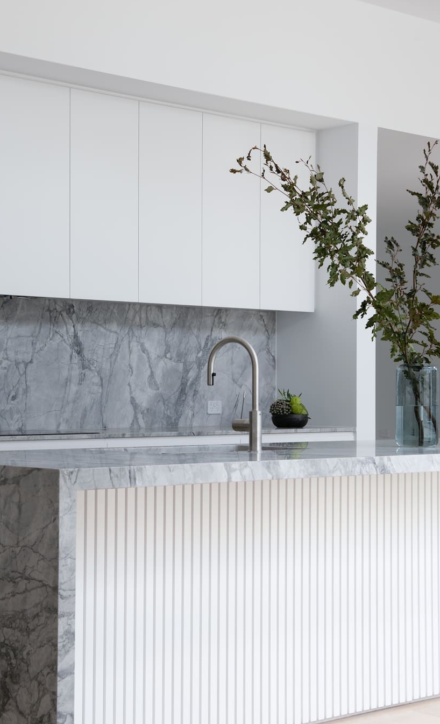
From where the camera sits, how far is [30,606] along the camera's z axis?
7.51 ft

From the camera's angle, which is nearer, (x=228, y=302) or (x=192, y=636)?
(x=192, y=636)

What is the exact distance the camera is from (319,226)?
3199 mm

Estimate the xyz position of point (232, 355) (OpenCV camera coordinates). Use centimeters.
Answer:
(7, -3, 583)

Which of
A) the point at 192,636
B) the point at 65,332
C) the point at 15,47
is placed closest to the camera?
the point at 192,636

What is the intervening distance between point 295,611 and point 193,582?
0.39m

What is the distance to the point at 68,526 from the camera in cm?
223

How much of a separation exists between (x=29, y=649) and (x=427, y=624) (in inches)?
62.0

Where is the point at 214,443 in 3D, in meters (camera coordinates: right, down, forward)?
(-0.02, 0.36, 4.89)

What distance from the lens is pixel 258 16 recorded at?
5.05 meters

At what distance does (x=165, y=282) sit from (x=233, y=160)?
745 mm

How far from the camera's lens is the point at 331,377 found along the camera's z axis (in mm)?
5600

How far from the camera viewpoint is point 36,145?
4610 mm

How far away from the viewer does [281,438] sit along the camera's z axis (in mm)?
5072

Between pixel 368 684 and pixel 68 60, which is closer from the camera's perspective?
pixel 368 684

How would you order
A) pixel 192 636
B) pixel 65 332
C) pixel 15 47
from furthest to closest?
pixel 65 332
pixel 15 47
pixel 192 636

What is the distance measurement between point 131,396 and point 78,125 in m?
1.37

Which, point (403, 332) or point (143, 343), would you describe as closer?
point (403, 332)

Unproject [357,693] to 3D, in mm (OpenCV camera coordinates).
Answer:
(407, 977, 3241)

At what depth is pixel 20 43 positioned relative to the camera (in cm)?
427

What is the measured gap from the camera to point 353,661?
3234 mm

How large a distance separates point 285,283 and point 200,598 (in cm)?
292

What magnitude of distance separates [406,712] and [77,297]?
7.54ft
